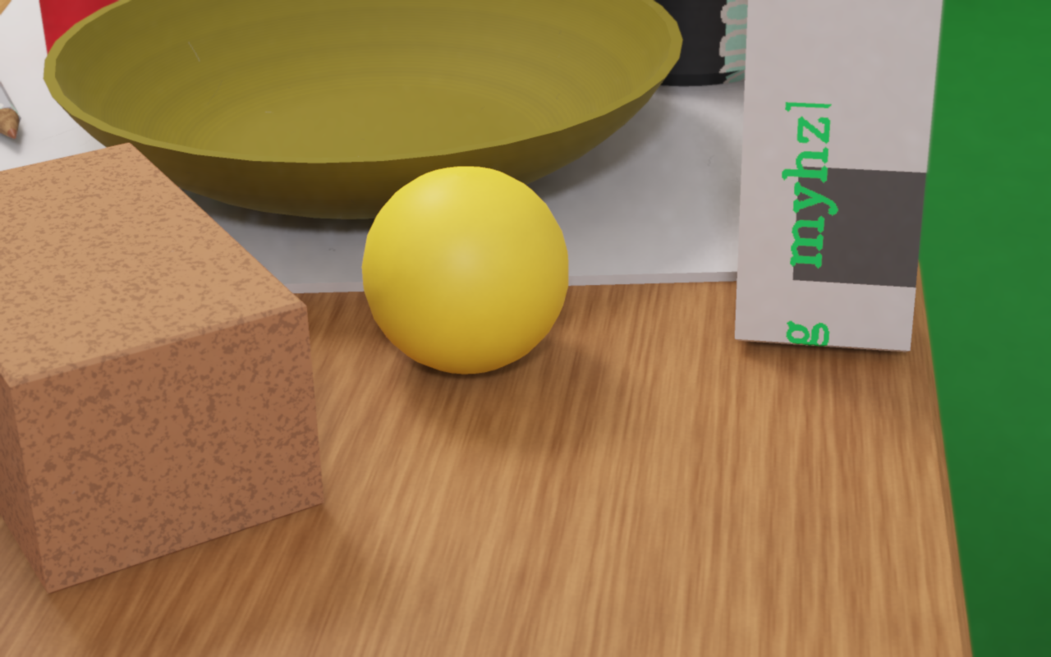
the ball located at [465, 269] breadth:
4 cm
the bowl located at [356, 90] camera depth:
52 cm
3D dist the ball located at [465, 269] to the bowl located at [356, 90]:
18 cm
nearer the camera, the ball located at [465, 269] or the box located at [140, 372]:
the box
